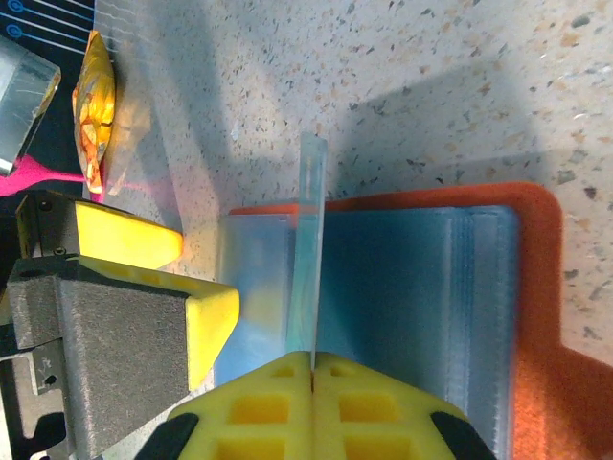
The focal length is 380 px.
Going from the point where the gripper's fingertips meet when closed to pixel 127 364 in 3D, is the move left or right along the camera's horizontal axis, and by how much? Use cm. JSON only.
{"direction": "left", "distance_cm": 5.6}

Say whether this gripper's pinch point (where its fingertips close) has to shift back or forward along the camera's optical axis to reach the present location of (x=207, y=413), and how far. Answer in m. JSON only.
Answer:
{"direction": "back", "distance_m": 0.029}

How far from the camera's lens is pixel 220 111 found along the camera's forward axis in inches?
7.97

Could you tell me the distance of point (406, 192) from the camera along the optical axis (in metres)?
0.107

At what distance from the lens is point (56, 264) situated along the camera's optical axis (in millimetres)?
110

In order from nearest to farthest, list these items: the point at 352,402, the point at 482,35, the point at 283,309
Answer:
the point at 352,402 < the point at 482,35 < the point at 283,309

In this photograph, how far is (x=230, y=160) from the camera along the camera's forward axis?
19.1 cm

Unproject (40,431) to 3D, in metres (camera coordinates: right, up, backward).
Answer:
(-0.081, -0.060, -0.112)

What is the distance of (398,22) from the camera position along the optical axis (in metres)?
0.112

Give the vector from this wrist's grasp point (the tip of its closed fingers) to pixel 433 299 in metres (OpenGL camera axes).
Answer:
(0.031, 0.018, -0.003)

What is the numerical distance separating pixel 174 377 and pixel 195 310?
2.3 centimetres

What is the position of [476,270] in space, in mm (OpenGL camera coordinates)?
(40, -9, -88)

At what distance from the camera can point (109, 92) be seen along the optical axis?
36.9cm

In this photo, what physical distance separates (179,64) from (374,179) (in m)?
0.204

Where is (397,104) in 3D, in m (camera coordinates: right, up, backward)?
(0.026, 0.038, -0.111)

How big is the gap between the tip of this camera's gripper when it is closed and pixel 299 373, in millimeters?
16

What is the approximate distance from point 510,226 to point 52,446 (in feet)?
0.467

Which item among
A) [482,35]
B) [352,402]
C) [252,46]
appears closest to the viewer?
[352,402]

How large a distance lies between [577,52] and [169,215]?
0.774 feet

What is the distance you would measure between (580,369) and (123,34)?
47.4 cm

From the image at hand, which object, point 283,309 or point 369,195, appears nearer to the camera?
point 369,195

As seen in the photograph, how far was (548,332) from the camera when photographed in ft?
0.254

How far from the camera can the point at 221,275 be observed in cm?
19.0

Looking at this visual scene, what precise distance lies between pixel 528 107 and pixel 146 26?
0.348 metres

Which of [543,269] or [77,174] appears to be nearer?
[543,269]

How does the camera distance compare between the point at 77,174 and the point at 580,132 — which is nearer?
the point at 580,132

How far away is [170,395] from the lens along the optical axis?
12.3cm
